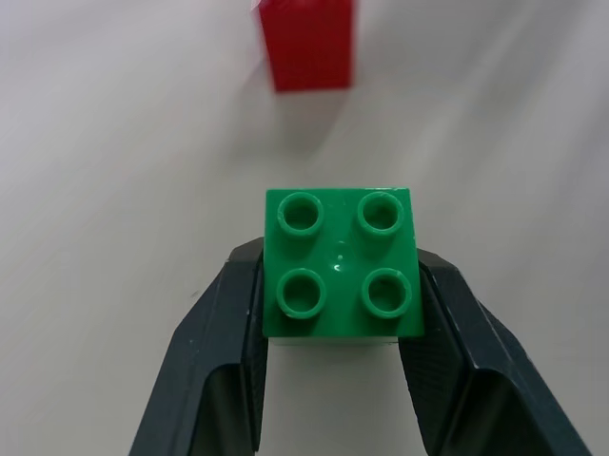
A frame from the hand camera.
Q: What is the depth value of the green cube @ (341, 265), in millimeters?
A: About 79 millimeters from the camera.
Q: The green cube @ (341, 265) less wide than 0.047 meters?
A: yes
